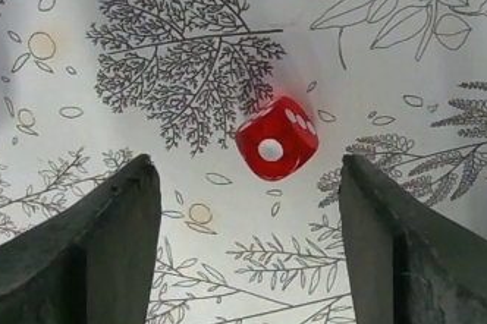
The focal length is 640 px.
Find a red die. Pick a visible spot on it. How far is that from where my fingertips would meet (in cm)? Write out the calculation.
Where the fingertips would meet: pixel (250, 164), depth ≈ 14.9 cm
Red die: pixel (276, 137), depth ≈ 17.1 cm
Forward = object depth − fingertip depth = 17.1 − 14.9 = 2.2 cm
Right of the fingertips ≈ 0.7 cm
Down from the fingertips ≈ -0.5 cm
Distance = √(forward² + right² + down²) = √(2.2² + 0.7² + (-0.5)²) = 2.4 cm
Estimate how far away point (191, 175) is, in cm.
19.9
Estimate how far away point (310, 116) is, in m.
0.18
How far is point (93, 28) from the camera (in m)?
0.19
